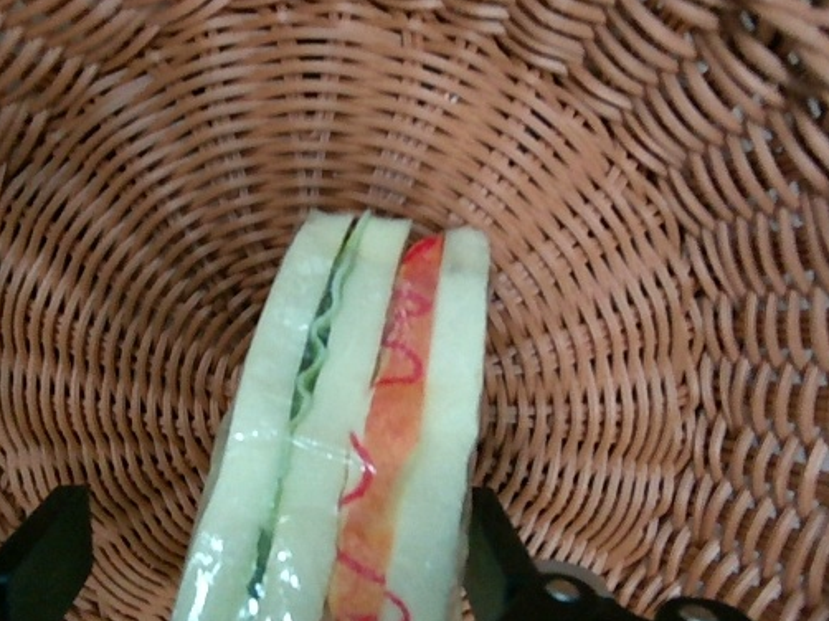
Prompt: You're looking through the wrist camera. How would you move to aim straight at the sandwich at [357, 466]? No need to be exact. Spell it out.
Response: right by eighteen millimetres, up by twenty-four millimetres

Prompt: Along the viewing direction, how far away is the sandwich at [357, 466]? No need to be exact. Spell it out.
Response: one hundred twenty-six millimetres

